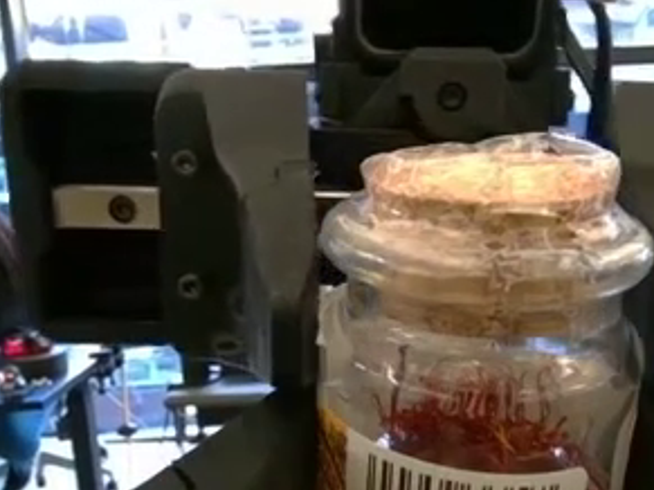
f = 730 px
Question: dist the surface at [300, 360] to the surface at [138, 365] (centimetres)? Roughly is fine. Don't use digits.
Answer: three hundred two centimetres

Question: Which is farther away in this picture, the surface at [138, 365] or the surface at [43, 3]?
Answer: the surface at [43, 3]

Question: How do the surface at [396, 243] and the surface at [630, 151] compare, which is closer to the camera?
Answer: the surface at [396, 243]

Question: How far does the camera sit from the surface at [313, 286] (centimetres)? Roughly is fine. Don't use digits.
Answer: nine centimetres

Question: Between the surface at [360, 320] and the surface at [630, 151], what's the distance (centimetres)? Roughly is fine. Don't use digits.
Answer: eight centimetres

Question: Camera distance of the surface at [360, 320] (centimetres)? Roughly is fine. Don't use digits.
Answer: eight centimetres

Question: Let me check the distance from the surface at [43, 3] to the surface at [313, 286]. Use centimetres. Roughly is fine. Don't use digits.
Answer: three hundred seventy-five centimetres

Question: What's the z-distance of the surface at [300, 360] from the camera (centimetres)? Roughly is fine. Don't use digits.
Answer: nine centimetres

